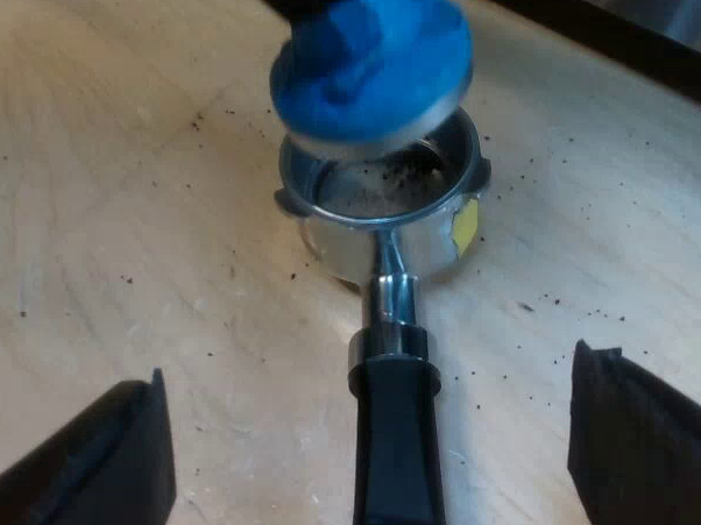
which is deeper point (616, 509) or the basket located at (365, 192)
The more distant is the basket located at (365, 192).
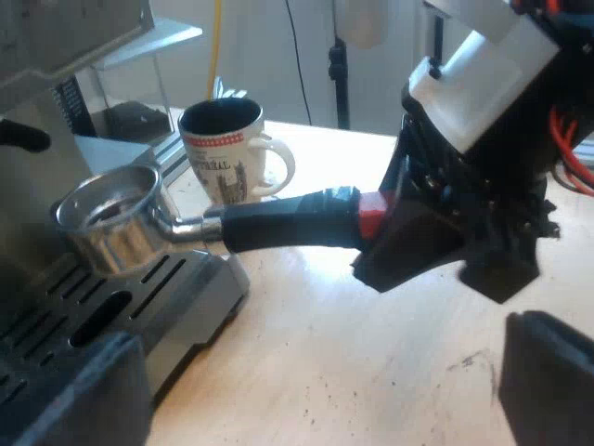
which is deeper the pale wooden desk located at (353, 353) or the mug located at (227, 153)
The more distant is the mug.
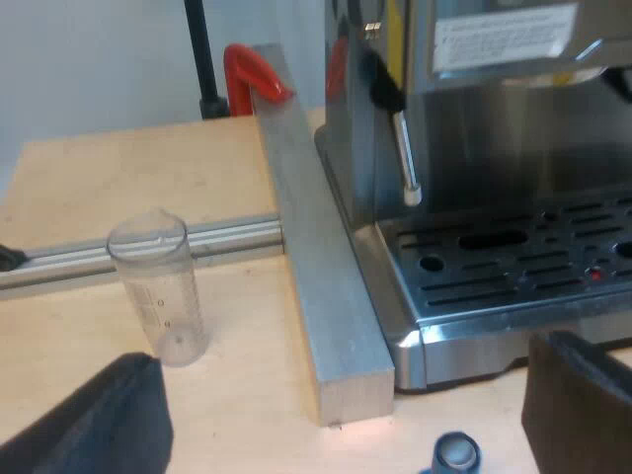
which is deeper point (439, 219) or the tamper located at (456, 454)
The more distant is point (439, 219).
